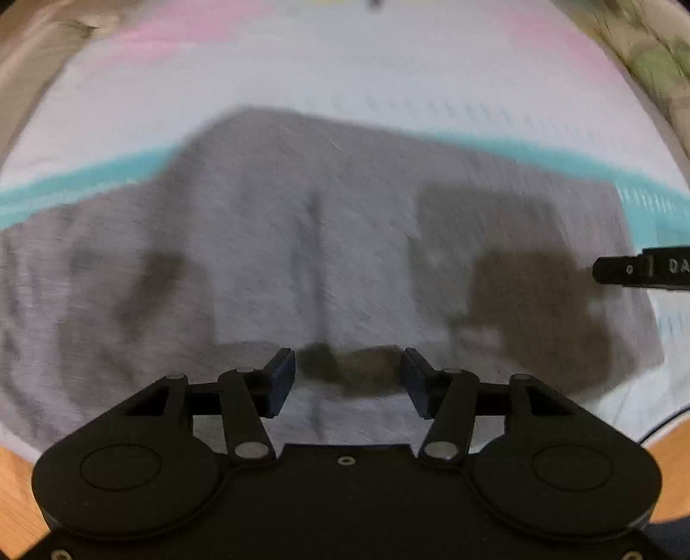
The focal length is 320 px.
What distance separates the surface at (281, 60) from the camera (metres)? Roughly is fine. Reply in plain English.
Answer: In camera coordinates, the surface at (281, 60) has a depth of 0.27 metres.
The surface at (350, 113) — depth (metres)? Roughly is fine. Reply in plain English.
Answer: From where the picture was taken, the surface at (350, 113) is about 0.25 metres away.
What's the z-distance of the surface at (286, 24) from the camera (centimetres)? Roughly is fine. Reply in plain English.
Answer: The surface at (286, 24) lies at roughly 30 centimetres from the camera.
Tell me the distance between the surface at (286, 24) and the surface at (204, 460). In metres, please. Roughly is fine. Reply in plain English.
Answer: The surface at (286, 24) and the surface at (204, 460) are 0.45 metres apart.
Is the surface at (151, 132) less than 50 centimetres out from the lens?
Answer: yes
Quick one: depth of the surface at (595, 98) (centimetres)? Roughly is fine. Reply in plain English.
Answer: The z-distance from the camera to the surface at (595, 98) is 31 centimetres.
